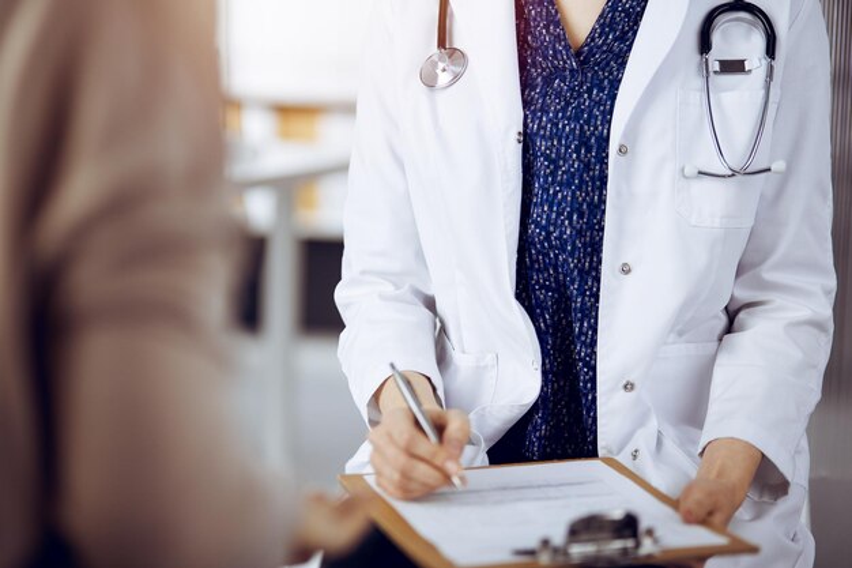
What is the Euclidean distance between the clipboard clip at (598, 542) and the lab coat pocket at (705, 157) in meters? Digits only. 0.55
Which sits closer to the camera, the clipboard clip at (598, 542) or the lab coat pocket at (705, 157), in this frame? clipboard clip
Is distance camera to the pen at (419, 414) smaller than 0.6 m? No.
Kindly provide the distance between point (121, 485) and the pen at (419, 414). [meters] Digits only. 0.55
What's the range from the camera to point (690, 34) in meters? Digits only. 1.68
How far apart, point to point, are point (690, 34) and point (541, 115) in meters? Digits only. 0.17
